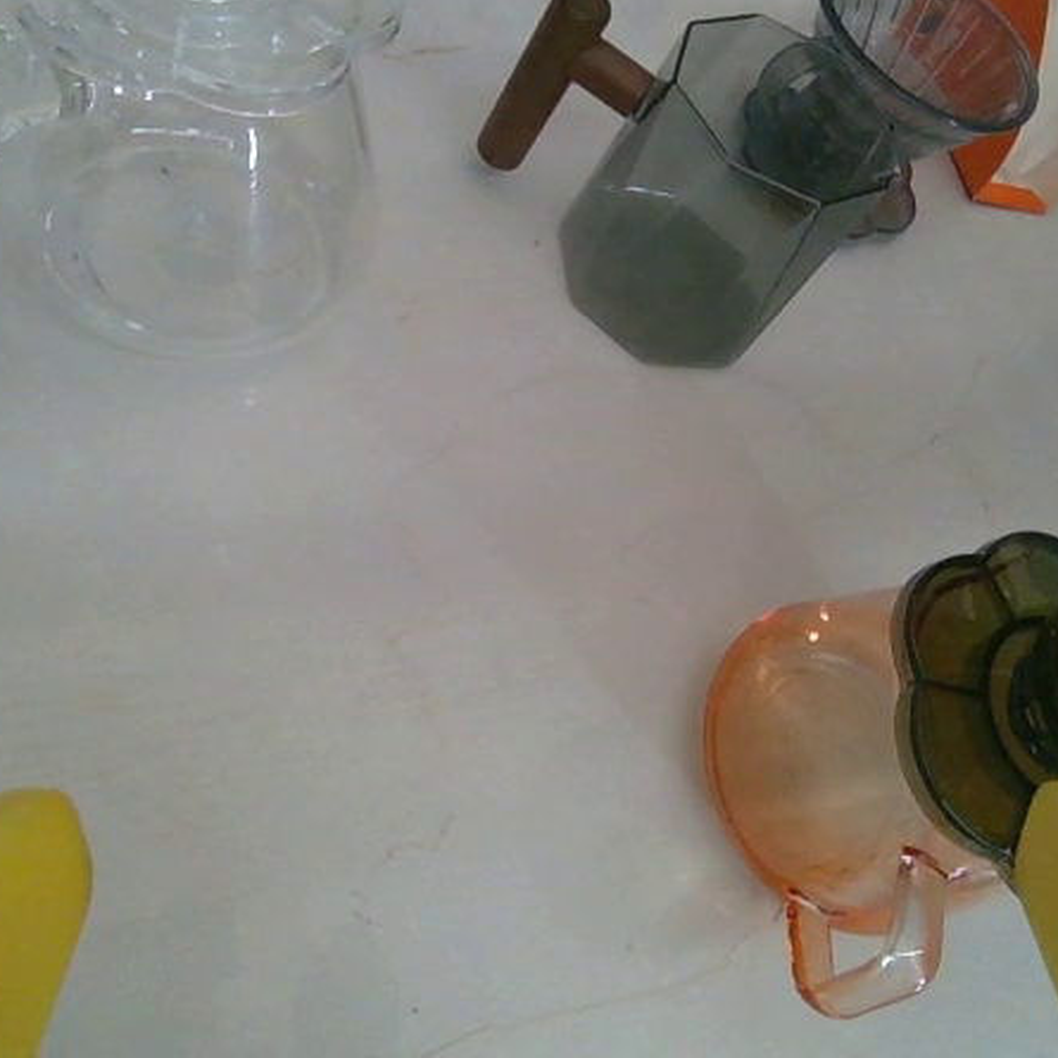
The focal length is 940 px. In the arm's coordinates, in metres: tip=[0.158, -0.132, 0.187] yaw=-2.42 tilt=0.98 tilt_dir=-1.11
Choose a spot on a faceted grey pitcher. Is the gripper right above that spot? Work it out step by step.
Faceted grey pitcher: pixel (690, 227)
Going straight down, the gripper lands at: (313, 919)
Offset right in the image ≈ 0.092 m
Offset up in the image ≈ 0.205 m
Image right, in the arm's axes = (cos(yaw), sin(yaw)) = (cos(-2.42), sin(-2.42)) = (-0.751, -0.661)
Image up, in the arm's axes = (-sin(yaw), cos(yaw)) = (0.661, -0.751)
Move = offset right × image right + offset up × image up = 0.092 × (-0.751, -0.661) + 0.205 × (0.661, -0.751) = (0.066, -0.215) m
Target = tip + move = (0.158, -0.132) + (0.066, -0.215) = (0.224, -0.347) m
Distance to move = √(0.066² + (-0.215)²) = 0.225 m
Lined up (within 0.02 m)? 0.225 ≥ 0.02, so no
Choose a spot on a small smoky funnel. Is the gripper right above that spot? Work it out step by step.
Small smoky funnel: pixel (928, 36)
Going straight down, the gripper lands at: (313, 919)
Offset right in the image ≈ 0.226 m
Offset up in the image ≈ 0.357 m
Image right, in the arm's axes = (cos(yaw), sin(yaw)) = (cos(-2.42), sin(-2.42)) = (-0.751, -0.661)
Image up, in the arm's axes = (-sin(yaw), cos(yaw)) = (0.661, -0.751)
Move = offset right × image right + offset up × image up = 0.226 × (-0.751, -0.661) + 0.357 × (0.661, -0.751) = (0.066, -0.417) m
Target = tip + move = (0.158, -0.132) + (0.066, -0.417) = (0.224, -0.549) m
Distance to move = √(0.066² + (-0.417)²) = 0.422 m
Lined up (within 0.02 m)? 0.422 ≥ 0.02, so no
